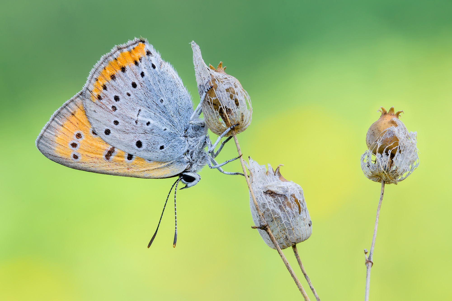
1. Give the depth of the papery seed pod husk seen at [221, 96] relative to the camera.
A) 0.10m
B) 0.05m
B
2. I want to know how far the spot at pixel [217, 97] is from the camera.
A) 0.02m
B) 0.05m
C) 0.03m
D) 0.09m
B
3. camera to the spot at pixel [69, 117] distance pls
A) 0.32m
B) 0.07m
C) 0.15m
B
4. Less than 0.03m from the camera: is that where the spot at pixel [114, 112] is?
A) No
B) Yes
A
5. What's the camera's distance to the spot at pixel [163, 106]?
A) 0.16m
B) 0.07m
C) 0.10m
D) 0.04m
B
